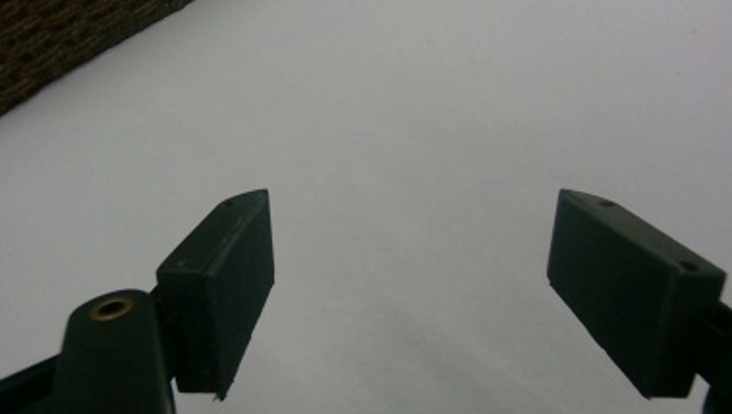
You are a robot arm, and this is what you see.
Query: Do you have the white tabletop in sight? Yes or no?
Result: Yes.
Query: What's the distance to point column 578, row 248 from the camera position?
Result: Approx. 9.0 cm.
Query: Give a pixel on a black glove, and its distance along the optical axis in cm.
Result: This image doesn't seem to have a black glove in it.
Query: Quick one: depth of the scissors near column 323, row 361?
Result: I'd need a view that shows the scissors, and this one doesn't.
